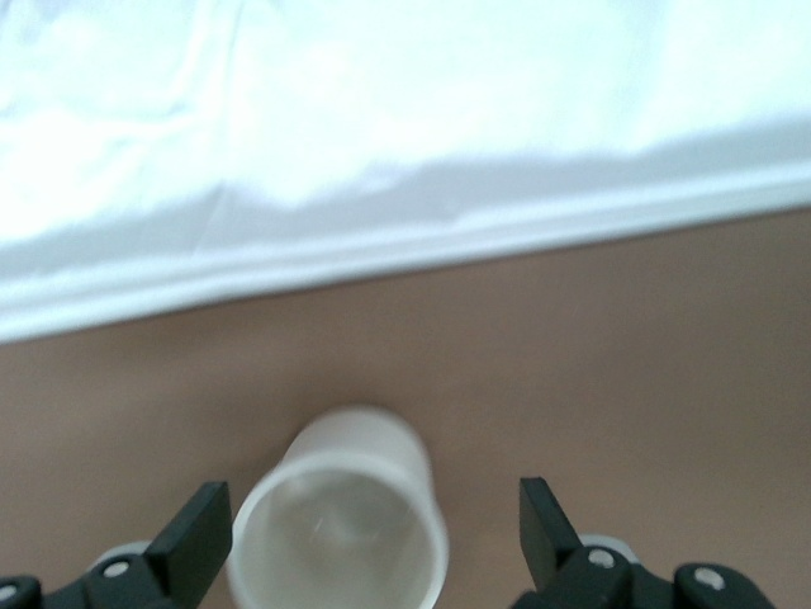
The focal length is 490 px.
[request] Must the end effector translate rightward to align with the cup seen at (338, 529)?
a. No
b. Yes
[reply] a.
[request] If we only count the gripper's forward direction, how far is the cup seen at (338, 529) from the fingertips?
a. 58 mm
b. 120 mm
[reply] b.
